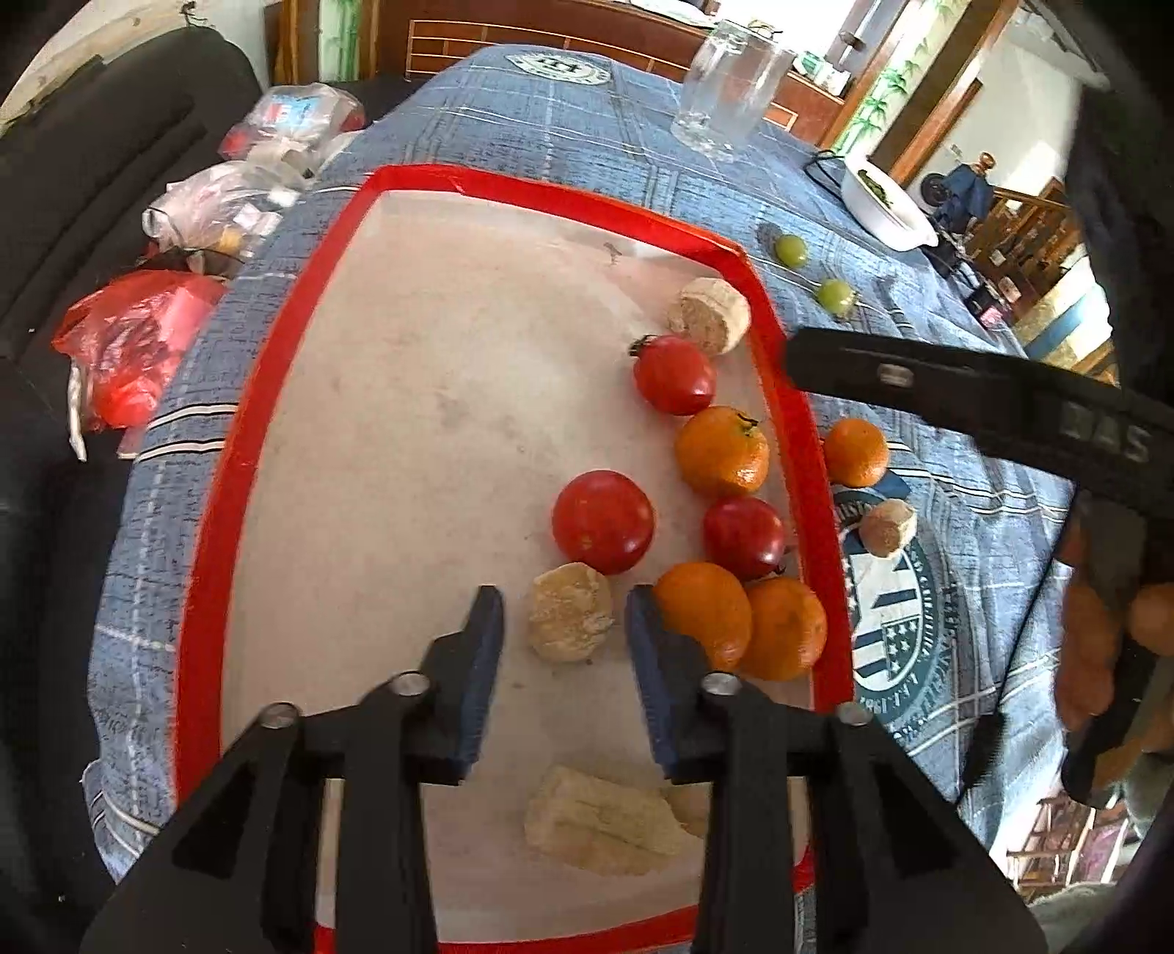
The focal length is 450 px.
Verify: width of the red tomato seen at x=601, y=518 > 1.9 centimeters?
yep
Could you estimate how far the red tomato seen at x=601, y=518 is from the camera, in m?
0.129 meters
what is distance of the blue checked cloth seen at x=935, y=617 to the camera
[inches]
7.2 inches
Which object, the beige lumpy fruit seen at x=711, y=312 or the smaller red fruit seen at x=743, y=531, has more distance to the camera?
the beige lumpy fruit
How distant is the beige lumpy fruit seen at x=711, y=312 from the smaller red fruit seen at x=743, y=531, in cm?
9.7 centimeters
